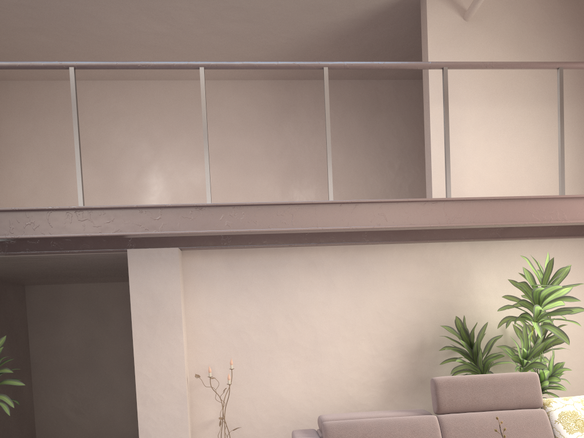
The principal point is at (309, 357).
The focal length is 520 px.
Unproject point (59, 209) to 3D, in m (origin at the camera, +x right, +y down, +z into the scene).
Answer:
(-1.70, -1.01, 3.53)

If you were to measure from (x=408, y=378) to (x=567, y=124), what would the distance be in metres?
2.71

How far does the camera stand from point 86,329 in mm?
6608

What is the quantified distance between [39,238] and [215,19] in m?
2.86

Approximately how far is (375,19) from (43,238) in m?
3.73

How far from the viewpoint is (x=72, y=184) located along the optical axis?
234 inches

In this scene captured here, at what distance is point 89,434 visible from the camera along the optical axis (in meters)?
6.68

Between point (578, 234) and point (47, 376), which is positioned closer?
point (578, 234)

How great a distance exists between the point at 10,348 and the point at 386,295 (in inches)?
177

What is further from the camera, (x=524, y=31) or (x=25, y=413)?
(x=25, y=413)

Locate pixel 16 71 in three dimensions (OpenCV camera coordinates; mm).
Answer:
(-3187, -3109, 5628)

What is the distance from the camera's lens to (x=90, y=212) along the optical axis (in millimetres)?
3561

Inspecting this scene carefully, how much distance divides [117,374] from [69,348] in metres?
0.68

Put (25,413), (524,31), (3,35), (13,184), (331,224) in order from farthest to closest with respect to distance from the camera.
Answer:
(25,413)
(13,184)
(3,35)
(524,31)
(331,224)

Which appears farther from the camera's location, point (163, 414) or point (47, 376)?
point (47, 376)

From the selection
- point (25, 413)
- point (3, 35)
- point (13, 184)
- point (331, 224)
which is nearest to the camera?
point (331, 224)

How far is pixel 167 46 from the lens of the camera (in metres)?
5.27

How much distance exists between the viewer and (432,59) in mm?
4516

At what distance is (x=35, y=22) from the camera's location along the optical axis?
4772 mm

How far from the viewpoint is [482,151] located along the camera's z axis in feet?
15.1

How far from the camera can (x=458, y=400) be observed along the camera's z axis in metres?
3.62

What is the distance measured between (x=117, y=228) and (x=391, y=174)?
12.4 ft

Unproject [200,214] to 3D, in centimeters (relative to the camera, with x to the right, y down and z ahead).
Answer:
(-77, -100, 363)
